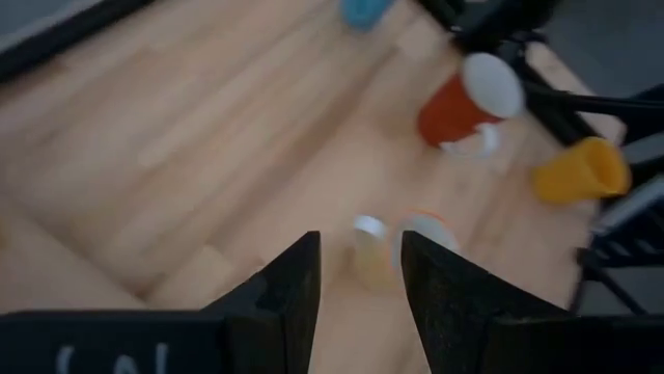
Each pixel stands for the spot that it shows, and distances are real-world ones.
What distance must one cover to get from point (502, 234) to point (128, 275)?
0.505 metres

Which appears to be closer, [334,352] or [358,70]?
[334,352]

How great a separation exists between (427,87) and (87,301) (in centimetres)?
52.3

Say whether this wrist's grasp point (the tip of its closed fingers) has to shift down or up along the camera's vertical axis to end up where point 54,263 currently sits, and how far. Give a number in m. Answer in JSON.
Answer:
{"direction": "down", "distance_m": 0.040}

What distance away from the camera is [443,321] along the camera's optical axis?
0.076 metres

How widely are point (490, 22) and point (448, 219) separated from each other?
1.134 feet

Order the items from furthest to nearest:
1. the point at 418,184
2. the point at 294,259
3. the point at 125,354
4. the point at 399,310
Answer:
the point at 418,184, the point at 399,310, the point at 294,259, the point at 125,354

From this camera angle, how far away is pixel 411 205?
0.473m

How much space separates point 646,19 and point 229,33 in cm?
295.7

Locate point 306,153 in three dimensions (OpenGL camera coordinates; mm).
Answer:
(-36, 48, -436)

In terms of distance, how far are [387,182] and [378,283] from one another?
0.450 feet

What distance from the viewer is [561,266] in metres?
0.552

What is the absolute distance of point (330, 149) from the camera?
0.451 m

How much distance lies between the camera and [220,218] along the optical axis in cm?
37.4

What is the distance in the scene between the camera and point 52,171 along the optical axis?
1.073 feet

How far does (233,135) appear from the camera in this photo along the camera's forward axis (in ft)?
1.334

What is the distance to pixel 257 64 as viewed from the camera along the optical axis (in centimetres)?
44.7

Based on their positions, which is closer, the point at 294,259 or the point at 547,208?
the point at 294,259

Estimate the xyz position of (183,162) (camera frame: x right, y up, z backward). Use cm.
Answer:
(-17.0, 3.1, -37.6)

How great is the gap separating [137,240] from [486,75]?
1.459ft

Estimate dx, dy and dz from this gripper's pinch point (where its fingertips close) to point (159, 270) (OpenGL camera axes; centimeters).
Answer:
(-18.7, -6.2, -22.8)

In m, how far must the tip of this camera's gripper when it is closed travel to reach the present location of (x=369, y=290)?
0.325

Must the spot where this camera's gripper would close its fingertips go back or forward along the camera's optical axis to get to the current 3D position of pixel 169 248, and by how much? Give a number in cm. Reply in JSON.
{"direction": "forward", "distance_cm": 23.7}

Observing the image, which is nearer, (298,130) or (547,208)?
(298,130)

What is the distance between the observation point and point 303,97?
1.504 feet

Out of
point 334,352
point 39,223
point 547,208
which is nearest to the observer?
point 39,223

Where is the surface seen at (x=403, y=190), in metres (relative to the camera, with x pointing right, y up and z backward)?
(0.097, 0.000, -0.475)
